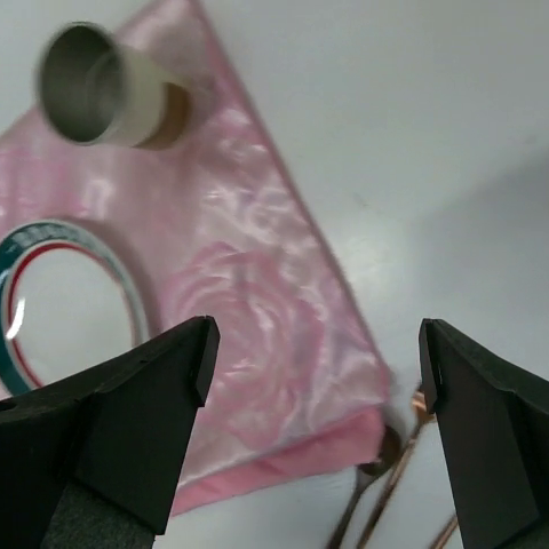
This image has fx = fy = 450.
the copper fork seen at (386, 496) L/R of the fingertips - right
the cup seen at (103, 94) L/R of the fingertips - left
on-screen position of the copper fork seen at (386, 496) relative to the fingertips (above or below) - below
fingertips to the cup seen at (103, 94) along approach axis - 226 millimetres
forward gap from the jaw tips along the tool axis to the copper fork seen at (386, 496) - 11 millimetres
